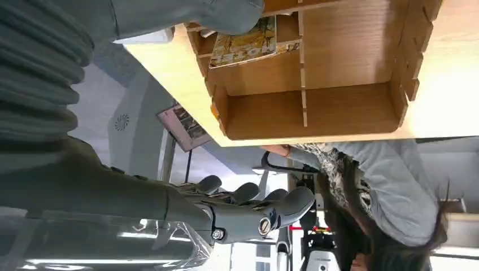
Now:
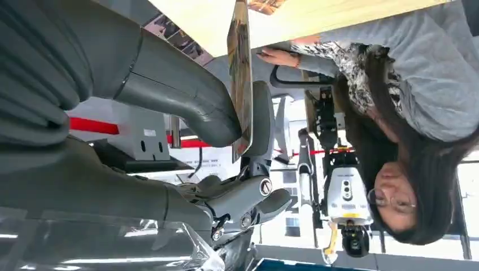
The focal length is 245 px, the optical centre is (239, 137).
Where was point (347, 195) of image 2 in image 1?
out of view
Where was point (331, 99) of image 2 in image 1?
[312, 181]
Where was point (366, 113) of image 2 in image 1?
[344, 207]
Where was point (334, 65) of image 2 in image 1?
[318, 161]
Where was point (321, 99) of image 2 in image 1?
[303, 180]
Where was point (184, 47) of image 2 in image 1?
[192, 128]
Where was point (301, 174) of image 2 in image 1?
[279, 252]
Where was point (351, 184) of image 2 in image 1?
[328, 269]
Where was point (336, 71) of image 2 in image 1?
[319, 166]
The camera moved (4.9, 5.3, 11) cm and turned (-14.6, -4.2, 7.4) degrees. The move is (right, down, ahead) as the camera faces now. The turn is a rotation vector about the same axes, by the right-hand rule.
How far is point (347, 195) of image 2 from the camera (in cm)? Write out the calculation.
In image 1: out of view, so can't triangulate
Depth ≈ 162.1 cm
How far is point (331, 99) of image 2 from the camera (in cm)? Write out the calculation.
In image 1: (312, 181)
Lens distortion: small
Without the rotation = (312, 181) rotated by (14.6, 4.2, -7.4) degrees = (333, 107)
Parallax in y = 107 - 99 = 8 px, too small to triangulate
Depth ≈ 182.4 cm
